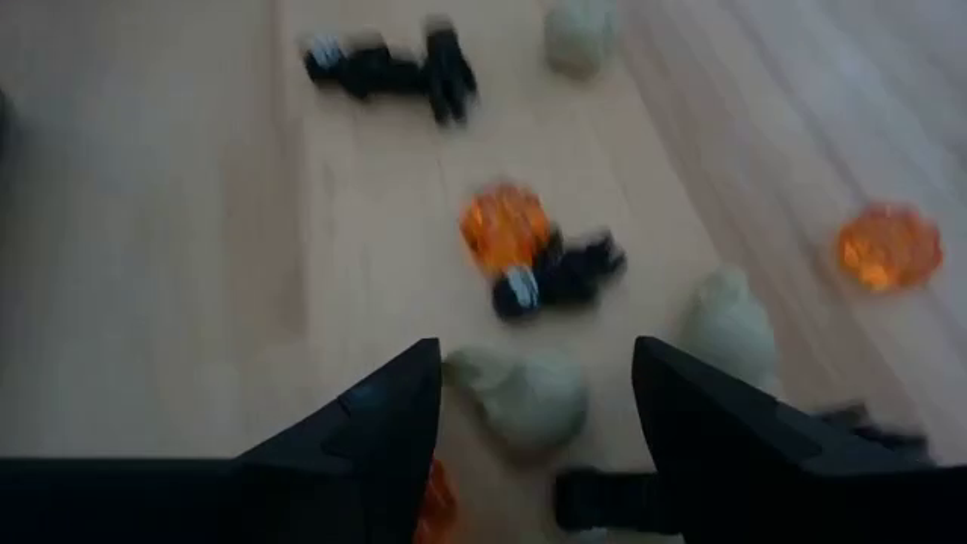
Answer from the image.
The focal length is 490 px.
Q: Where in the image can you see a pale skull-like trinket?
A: [522, 396]
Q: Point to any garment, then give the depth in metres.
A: can't see any garment
